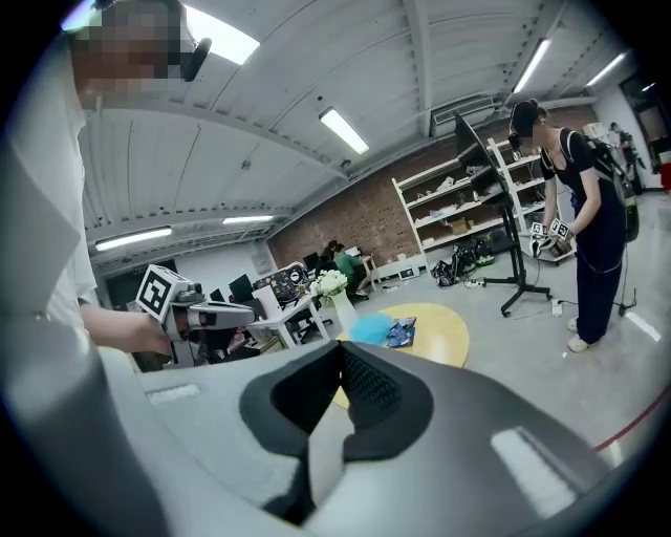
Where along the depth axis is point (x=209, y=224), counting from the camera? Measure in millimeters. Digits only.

2969

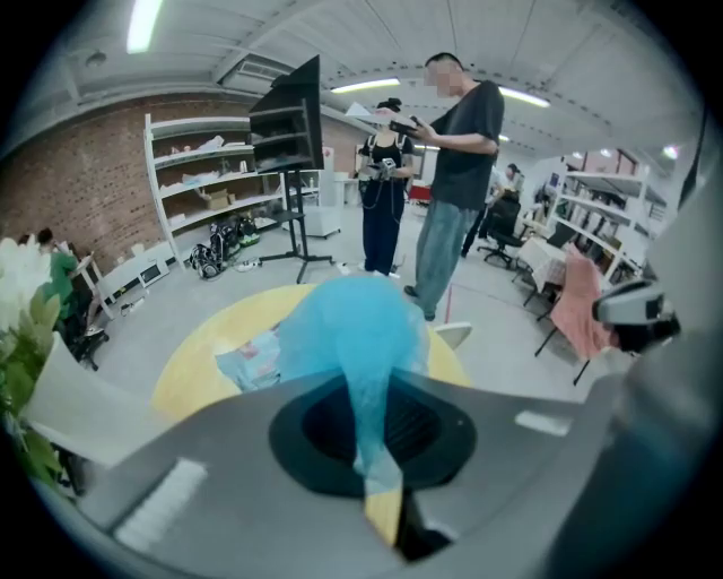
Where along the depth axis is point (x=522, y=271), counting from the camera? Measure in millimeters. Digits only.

2114

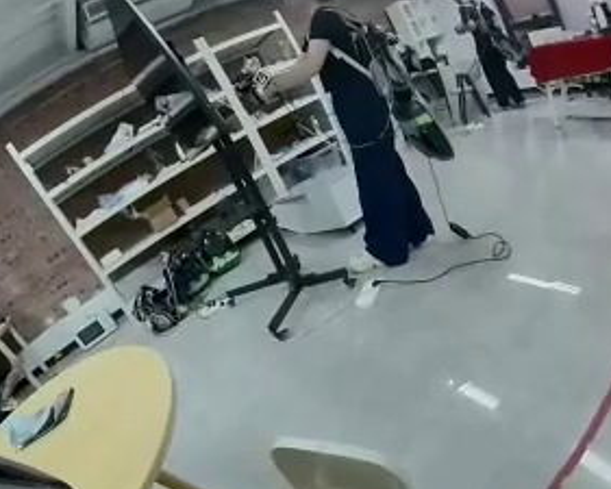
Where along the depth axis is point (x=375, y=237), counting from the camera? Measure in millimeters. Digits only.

1961

